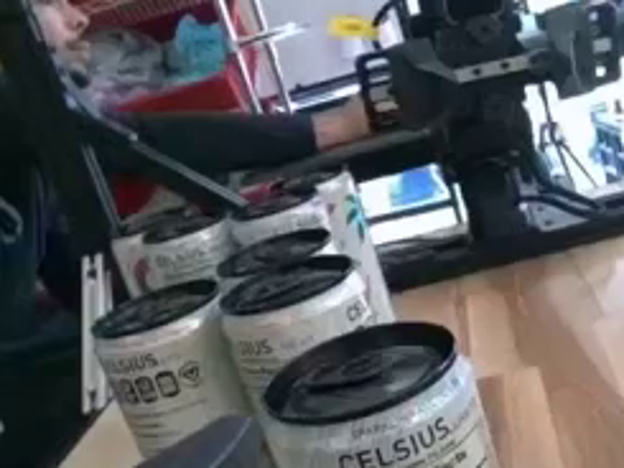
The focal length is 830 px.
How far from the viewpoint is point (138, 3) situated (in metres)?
2.617

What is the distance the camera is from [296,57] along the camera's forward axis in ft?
10.164

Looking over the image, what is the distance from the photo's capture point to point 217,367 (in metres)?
0.336

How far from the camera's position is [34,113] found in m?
0.762

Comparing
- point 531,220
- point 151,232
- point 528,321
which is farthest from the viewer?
point 531,220

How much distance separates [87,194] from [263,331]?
1.698 ft

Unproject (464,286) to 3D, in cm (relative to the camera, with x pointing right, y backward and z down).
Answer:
(13.1, -69.2, 4.5)

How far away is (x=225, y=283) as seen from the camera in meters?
0.357

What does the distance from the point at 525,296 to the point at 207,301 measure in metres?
0.354

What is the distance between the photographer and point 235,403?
342 mm

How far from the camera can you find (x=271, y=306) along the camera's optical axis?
30.8 centimetres

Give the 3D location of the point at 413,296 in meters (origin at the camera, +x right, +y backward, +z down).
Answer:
(0.090, -0.715, 0.055)

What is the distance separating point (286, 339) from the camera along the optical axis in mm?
304

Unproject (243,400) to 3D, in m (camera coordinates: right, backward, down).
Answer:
(-0.028, -0.345, 0.069)

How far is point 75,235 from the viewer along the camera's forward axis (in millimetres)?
792

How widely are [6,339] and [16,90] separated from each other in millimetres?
330

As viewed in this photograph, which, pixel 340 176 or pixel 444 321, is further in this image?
pixel 444 321

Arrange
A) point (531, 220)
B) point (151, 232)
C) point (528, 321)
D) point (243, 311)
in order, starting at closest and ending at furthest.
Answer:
point (243, 311) < point (151, 232) < point (528, 321) < point (531, 220)

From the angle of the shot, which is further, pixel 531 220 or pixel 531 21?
pixel 531 220

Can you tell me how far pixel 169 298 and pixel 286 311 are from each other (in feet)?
0.243

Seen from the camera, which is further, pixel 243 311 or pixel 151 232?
pixel 151 232

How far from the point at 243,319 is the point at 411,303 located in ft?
1.320

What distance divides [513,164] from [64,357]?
1.582ft
